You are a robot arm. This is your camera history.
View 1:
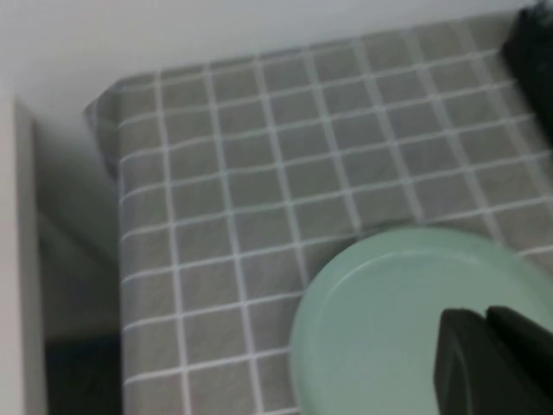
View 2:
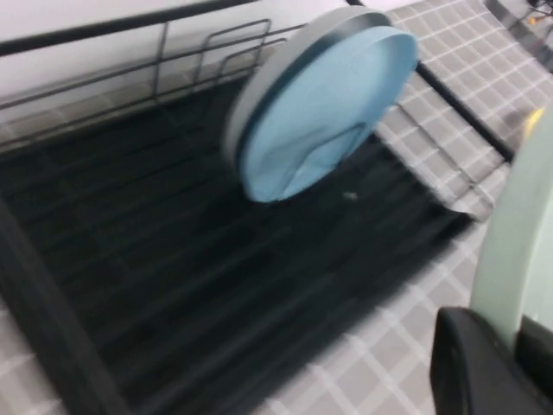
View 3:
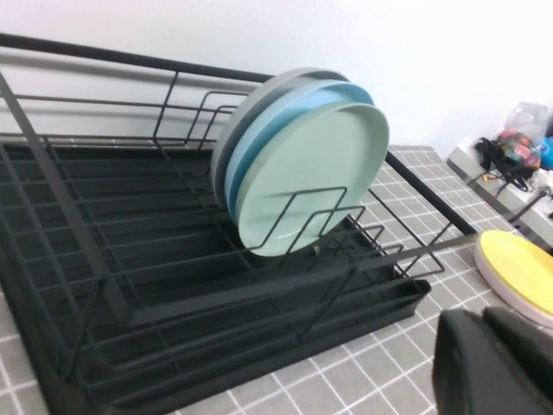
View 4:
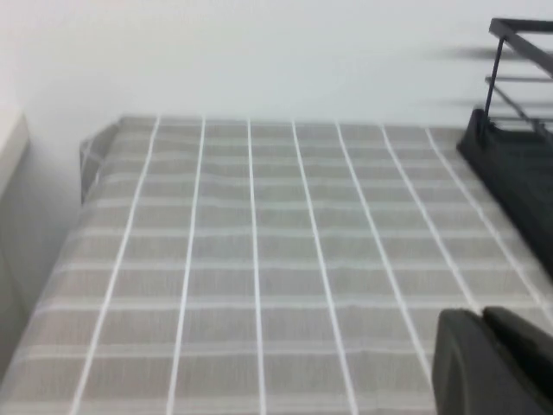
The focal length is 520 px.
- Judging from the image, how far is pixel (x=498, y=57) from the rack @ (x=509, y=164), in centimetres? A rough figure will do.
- Somewhere around 13 centimeters.
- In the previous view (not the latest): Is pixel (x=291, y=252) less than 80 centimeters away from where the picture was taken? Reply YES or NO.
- YES
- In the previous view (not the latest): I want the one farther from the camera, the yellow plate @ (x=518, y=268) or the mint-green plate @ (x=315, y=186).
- The yellow plate, I'd say.
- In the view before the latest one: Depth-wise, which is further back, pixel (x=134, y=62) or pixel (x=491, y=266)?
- It's pixel (x=491, y=266).
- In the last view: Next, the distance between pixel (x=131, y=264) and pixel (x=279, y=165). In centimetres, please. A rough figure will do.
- I get 19 centimeters.
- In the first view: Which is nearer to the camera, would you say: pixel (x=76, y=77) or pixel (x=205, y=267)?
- It's pixel (x=205, y=267).
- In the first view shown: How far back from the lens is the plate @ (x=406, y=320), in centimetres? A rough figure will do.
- About 38 centimeters from the camera.
